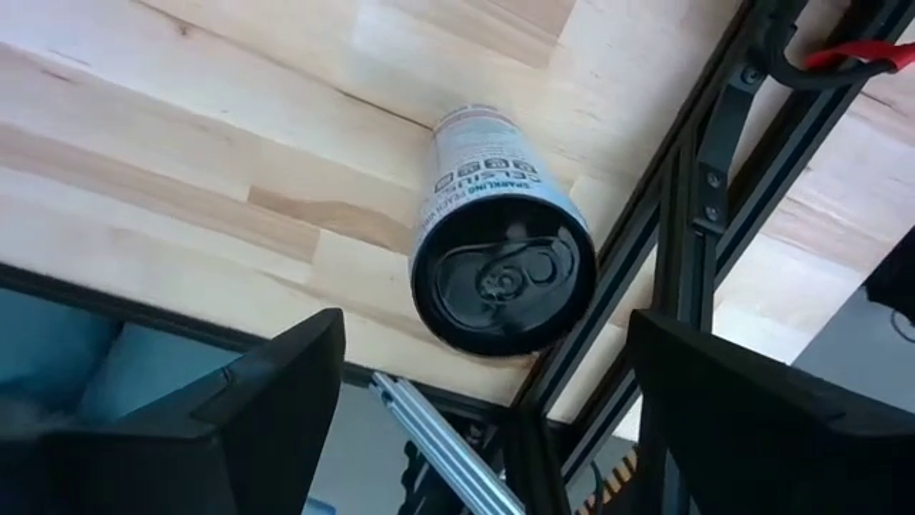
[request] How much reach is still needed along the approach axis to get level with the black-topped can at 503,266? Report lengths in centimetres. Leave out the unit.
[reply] 3.0
